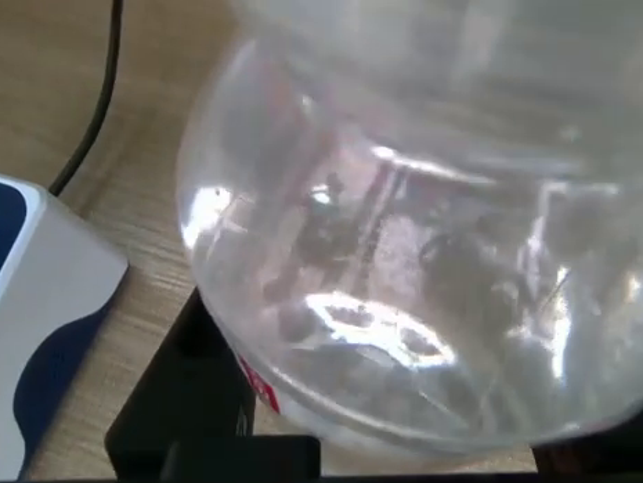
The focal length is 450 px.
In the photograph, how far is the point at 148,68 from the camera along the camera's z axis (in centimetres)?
26.4

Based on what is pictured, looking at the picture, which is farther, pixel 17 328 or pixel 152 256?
pixel 152 256

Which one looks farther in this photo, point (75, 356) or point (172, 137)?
point (172, 137)

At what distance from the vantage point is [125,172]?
0.233 meters

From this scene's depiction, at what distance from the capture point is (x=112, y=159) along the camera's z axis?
0.773 feet

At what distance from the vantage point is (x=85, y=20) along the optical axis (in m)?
0.281

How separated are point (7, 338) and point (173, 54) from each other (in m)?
0.188

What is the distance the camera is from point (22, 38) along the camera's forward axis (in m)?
0.270

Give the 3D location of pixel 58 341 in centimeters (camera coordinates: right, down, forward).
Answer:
(-9.8, 3.7, 17.0)

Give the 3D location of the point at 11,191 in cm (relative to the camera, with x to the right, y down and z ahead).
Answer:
(-10.3, -1.7, 15.1)

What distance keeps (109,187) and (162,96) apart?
6.3cm

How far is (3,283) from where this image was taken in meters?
0.142

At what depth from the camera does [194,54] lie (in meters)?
0.268

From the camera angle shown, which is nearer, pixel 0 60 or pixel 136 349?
pixel 136 349

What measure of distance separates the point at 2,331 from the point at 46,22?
0.220m

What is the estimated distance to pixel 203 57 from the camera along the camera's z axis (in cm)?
26.8

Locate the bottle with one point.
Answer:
(448,258)

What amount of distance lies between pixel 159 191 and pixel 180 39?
0.108 m
